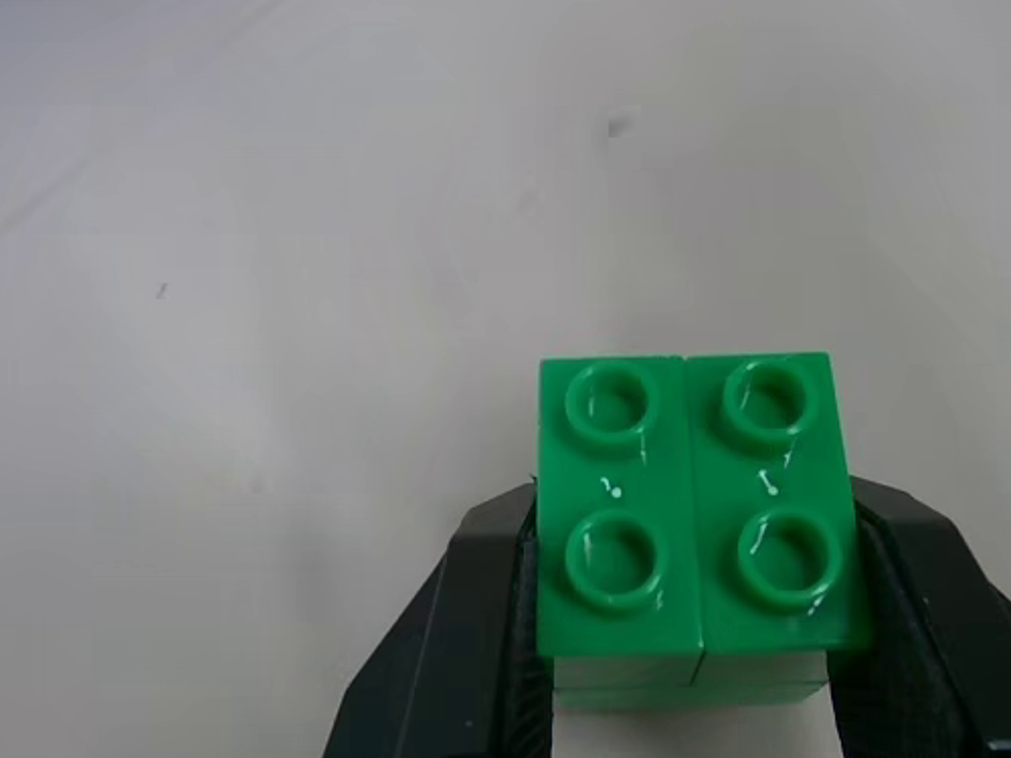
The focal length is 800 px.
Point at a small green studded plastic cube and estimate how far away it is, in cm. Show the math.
Location: (619, 623)
Edge pixels: (538, 524), (694, 524)
Size in the image = 694 - 538 = 156 px
Physical size: about 1.6 cm
Distance = focal length * physical size / size in the image = 800 * 1.6 / 156 = 8.2 cm
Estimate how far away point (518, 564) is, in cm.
7.5
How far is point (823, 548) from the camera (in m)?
0.076
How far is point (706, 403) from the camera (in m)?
0.086
